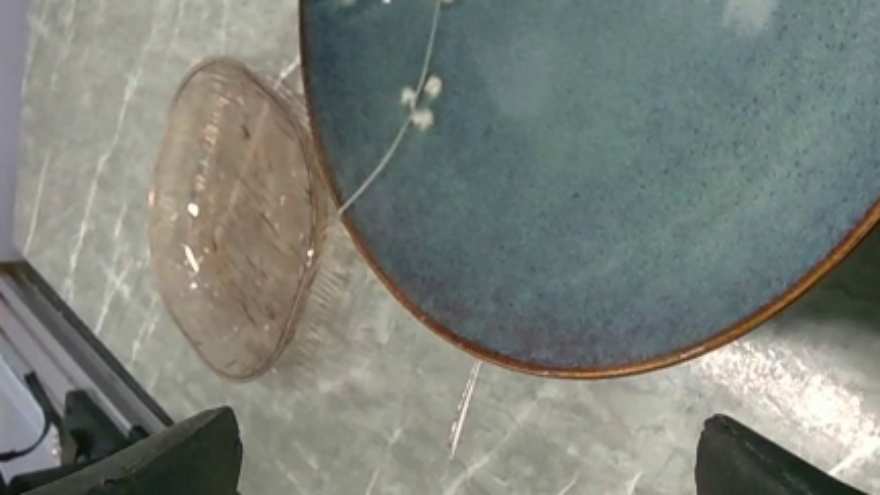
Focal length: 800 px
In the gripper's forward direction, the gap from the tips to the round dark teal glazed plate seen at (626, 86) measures 10 centimeters.
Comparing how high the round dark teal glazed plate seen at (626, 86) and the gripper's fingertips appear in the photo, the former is higher.
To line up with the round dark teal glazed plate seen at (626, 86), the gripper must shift right.
